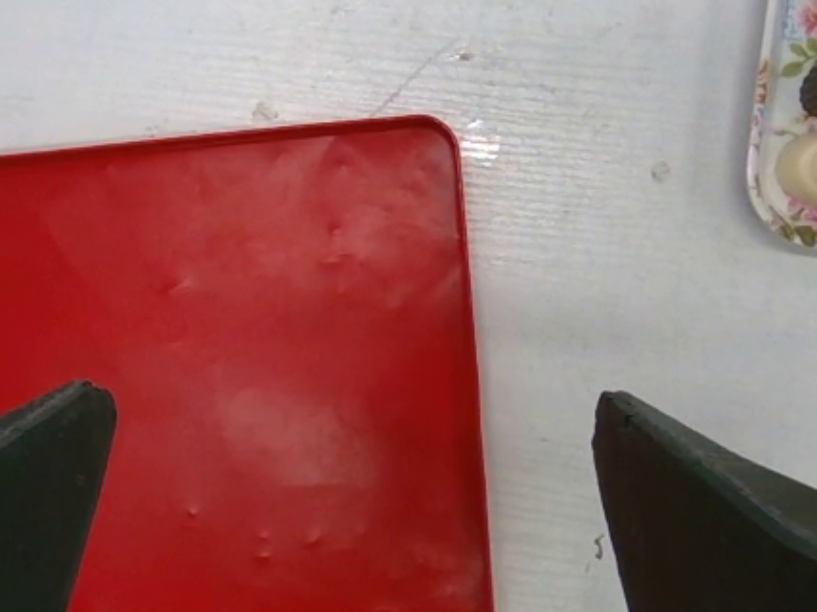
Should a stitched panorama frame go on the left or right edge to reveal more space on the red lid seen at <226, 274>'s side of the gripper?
left
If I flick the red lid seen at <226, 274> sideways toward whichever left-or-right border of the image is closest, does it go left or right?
left
